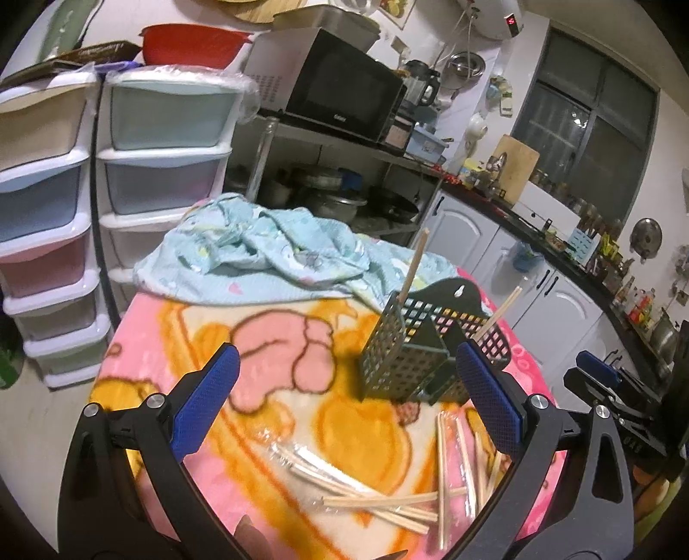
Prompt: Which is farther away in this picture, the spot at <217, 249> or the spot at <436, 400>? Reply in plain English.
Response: Between the spot at <217, 249> and the spot at <436, 400>, the one lying at greater depth is the spot at <217, 249>.

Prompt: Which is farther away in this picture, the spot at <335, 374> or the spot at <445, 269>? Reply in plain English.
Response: Between the spot at <335, 374> and the spot at <445, 269>, the one lying at greater depth is the spot at <445, 269>.

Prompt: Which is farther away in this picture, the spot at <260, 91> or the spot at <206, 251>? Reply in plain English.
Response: Between the spot at <260, 91> and the spot at <206, 251>, the one lying at greater depth is the spot at <260, 91>.

